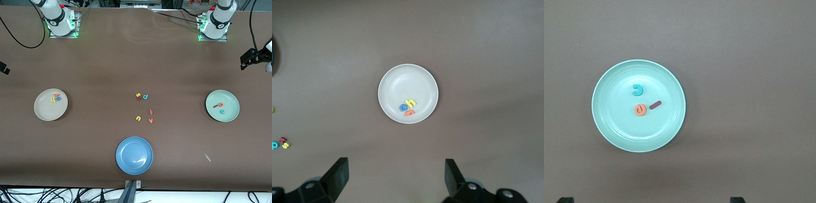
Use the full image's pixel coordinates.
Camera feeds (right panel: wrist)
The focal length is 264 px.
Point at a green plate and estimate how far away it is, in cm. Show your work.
Pixel: (613, 131)
Opposite edges: (591, 106), (686, 106)
Size in pixels = 686 - 591 = 95 px
Physical size ~ 19.9 cm
Depth = focal length * physical size / size in pixels = 264 * 19.9 / 95 = 55.3 cm
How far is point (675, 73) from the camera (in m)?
0.57
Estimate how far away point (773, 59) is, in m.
0.57
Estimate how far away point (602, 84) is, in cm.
55.5
